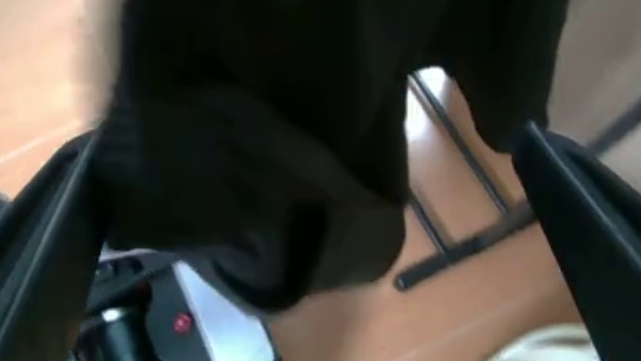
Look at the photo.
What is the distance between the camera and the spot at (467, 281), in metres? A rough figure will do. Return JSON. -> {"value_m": 1.22}
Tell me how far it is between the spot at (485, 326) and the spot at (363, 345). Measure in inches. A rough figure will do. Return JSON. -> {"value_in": 10}
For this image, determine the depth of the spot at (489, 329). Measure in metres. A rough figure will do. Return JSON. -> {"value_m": 1.19}
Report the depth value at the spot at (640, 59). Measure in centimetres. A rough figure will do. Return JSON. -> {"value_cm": 90}
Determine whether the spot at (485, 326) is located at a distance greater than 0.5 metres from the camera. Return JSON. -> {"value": true}
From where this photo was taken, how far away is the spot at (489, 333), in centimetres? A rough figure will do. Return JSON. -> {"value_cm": 119}
